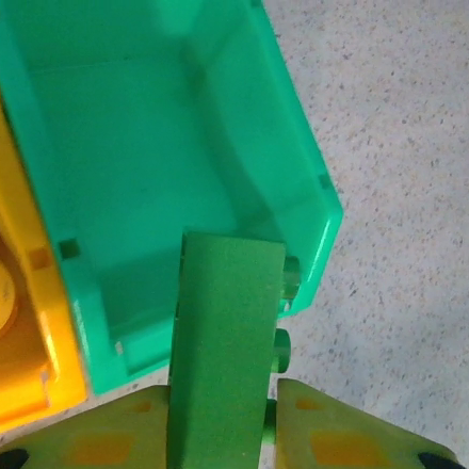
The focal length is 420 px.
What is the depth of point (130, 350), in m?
0.17
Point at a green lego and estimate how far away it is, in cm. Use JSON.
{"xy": [227, 345], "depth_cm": 8.0}
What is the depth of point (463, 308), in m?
0.31
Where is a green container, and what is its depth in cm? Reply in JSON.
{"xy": [161, 127], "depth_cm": 24.2}
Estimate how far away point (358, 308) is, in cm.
27.4
